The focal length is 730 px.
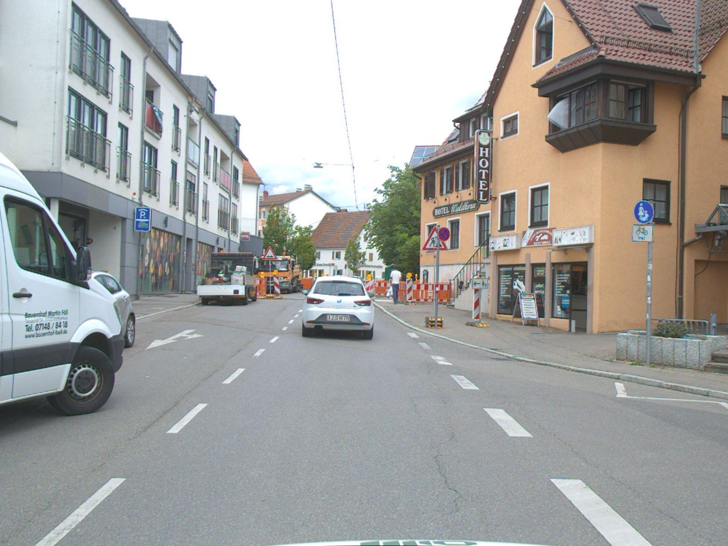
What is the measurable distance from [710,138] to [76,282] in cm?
2109

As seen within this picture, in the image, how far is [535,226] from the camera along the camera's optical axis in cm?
2497

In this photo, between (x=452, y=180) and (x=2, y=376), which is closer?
(x=2, y=376)

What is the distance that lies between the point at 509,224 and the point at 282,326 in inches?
401

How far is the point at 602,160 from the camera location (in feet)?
71.5

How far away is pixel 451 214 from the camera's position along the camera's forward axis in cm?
3792

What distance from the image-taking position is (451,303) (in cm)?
3709

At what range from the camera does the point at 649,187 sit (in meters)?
21.7

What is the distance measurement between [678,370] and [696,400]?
9.67 ft

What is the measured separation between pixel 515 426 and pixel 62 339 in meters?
4.61

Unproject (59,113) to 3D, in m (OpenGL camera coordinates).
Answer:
(-10.04, 5.01, -24.45)

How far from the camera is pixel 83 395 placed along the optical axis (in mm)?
7741

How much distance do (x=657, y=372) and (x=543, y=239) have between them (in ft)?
40.3

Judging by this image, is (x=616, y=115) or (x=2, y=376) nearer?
(x=2, y=376)

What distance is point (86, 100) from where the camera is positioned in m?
26.3

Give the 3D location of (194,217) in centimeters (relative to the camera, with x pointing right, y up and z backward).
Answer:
(-1009, 318, -4405)

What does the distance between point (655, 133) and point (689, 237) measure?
341 centimetres

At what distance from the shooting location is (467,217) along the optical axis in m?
36.4

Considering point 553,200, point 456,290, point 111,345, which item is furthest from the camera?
point 456,290

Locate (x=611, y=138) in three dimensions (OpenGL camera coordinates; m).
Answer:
(7.40, 3.82, -21.73)

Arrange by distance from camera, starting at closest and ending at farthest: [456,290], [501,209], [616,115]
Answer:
[616,115]
[501,209]
[456,290]

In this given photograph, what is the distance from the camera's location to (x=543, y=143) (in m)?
24.8

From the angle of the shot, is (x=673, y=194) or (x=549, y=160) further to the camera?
(x=549, y=160)
